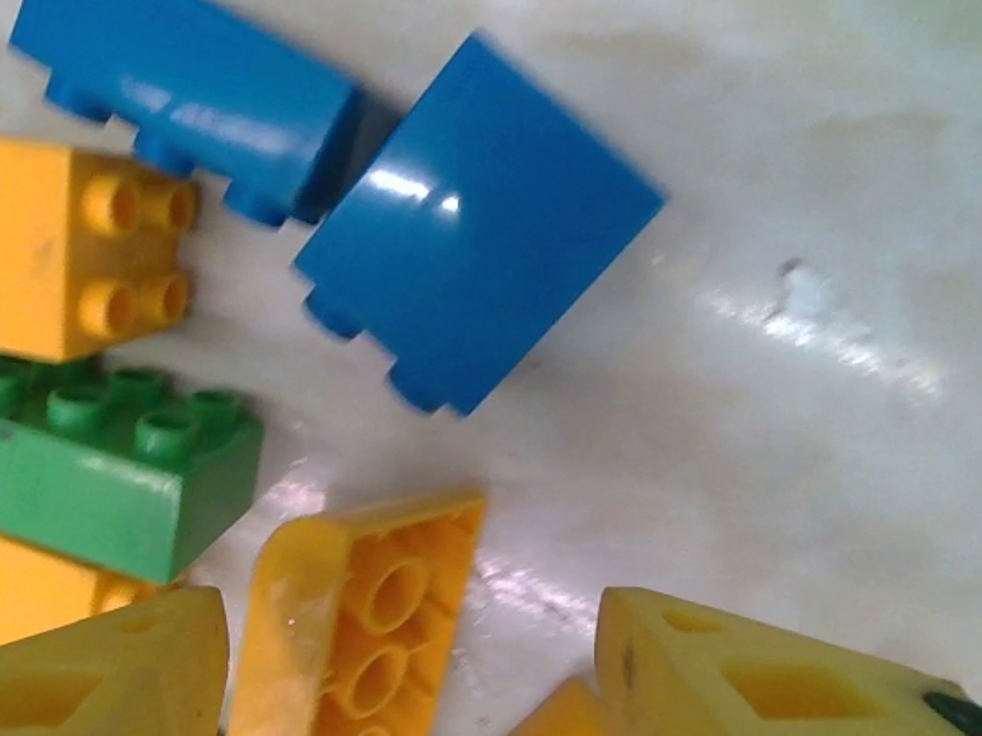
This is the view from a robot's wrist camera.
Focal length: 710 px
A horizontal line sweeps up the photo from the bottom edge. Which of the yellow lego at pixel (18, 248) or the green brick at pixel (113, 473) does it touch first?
the green brick

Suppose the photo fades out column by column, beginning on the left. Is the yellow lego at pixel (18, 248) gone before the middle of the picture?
yes

